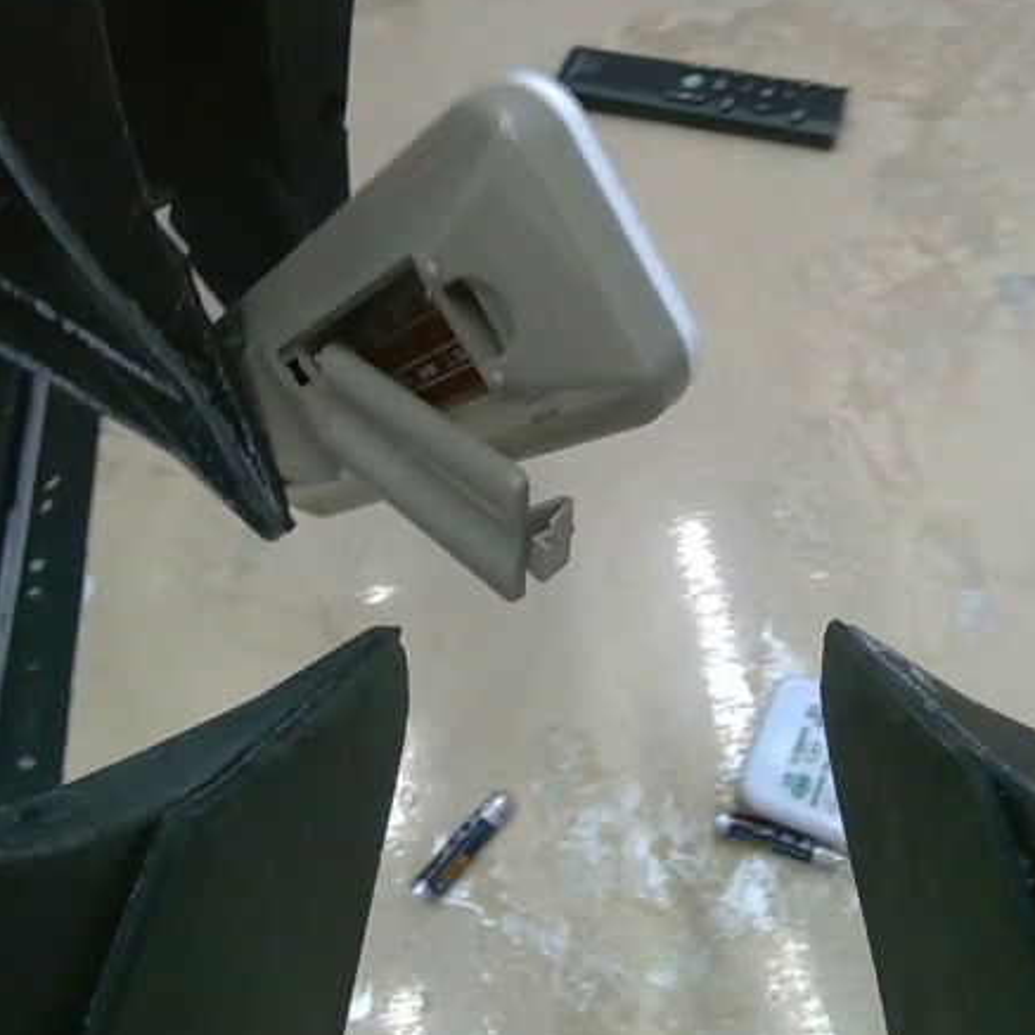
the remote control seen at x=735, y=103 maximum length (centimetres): 14.8
